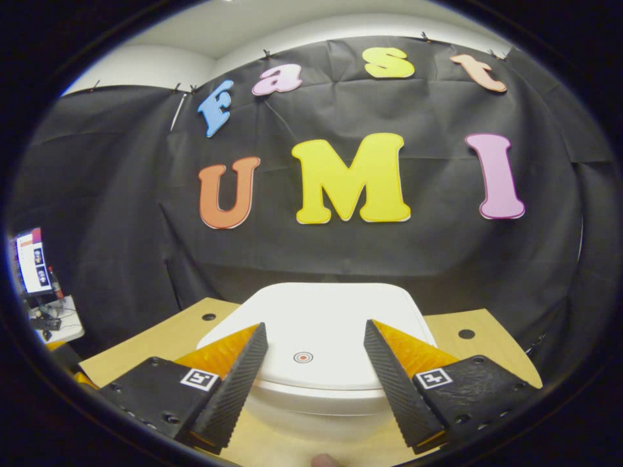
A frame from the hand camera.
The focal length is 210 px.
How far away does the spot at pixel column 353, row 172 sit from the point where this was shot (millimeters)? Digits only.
591
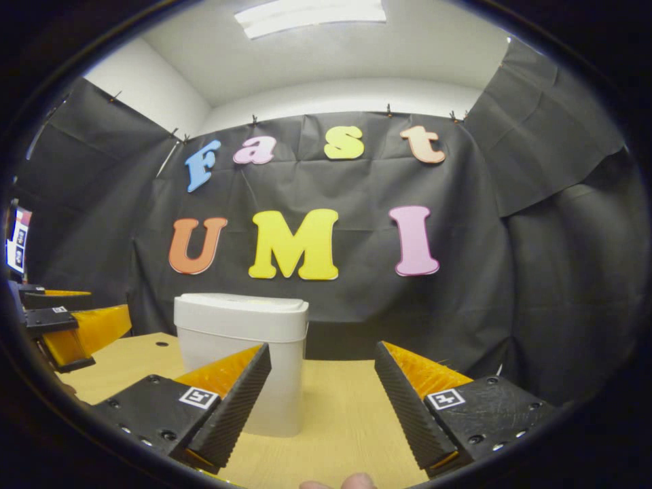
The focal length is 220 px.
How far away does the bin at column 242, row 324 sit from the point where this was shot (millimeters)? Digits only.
250
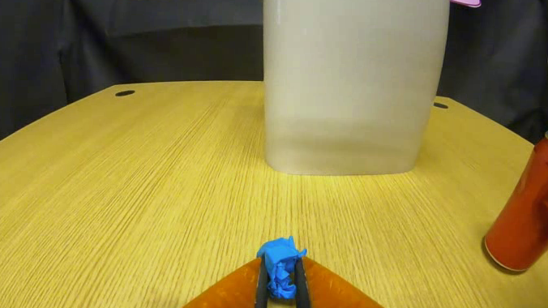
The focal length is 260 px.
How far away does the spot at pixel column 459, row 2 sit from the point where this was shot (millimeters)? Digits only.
486
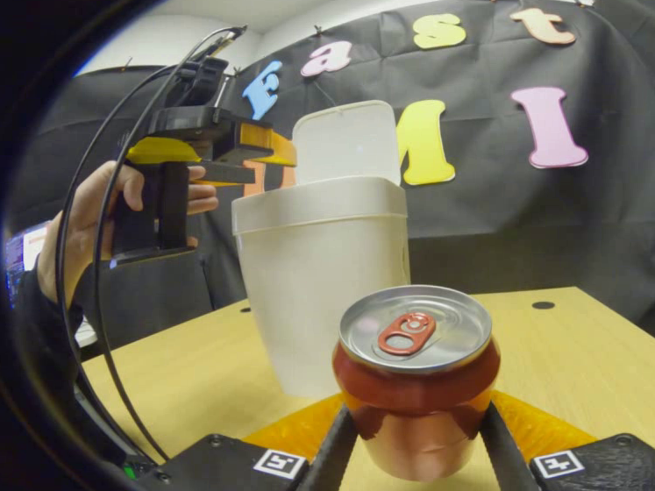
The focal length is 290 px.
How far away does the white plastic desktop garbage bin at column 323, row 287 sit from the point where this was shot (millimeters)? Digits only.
309
